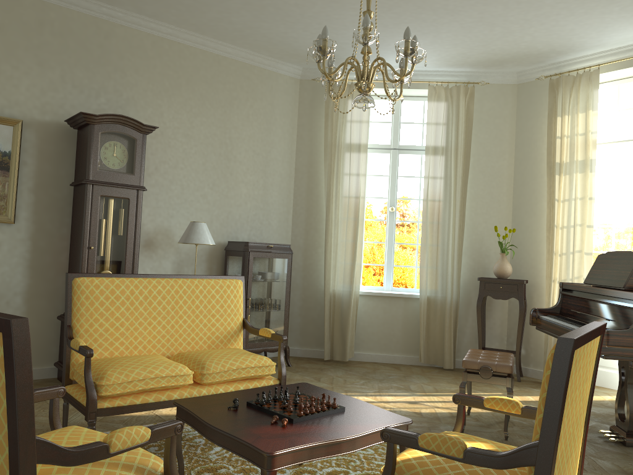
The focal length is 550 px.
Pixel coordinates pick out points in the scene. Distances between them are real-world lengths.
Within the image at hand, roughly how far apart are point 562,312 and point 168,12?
4.68m

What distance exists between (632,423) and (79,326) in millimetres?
3958

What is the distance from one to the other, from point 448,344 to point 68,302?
174 inches

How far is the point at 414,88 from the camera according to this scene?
268 inches

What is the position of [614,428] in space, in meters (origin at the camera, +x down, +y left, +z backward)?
(1.47, -2.30, -4.23)

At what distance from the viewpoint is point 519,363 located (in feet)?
20.6

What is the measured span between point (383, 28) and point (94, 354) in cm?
409

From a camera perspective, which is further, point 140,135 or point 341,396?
point 140,135

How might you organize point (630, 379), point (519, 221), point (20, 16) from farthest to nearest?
1. point (519, 221)
2. point (20, 16)
3. point (630, 379)

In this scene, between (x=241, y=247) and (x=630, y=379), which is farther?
(x=241, y=247)

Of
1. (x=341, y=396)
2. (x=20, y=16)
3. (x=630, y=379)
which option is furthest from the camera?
(x=20, y=16)

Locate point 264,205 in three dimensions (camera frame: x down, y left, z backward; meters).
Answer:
(-0.39, 0.63, -6.64)

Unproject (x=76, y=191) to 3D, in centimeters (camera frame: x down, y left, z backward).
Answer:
(-42, 220, -502)

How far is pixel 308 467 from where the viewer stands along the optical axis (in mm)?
3303

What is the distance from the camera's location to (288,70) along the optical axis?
6781 millimetres

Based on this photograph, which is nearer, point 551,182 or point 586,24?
point 586,24

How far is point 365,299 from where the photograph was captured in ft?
22.3

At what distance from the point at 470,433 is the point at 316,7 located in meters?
3.95

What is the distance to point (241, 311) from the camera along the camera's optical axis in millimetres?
4232

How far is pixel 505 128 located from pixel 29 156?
5244 mm

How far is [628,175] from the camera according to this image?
5.95 meters

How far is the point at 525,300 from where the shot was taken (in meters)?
6.31

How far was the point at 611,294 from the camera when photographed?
12.8 ft
